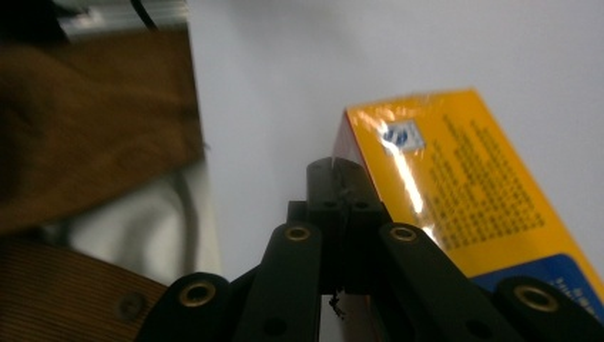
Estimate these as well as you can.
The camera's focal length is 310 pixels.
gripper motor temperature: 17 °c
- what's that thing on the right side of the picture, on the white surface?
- it's a box with printed text on it.
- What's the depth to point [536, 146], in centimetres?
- 17.2 cm
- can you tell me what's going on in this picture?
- a black gripper is reaching down beside a yellow and blue box on a white surface, with some blurry brown material off to the left.
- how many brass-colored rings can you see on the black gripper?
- there are four brass-colored rings on it.
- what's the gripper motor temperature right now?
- it's 17 °c.
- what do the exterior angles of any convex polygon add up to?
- 360 degrees
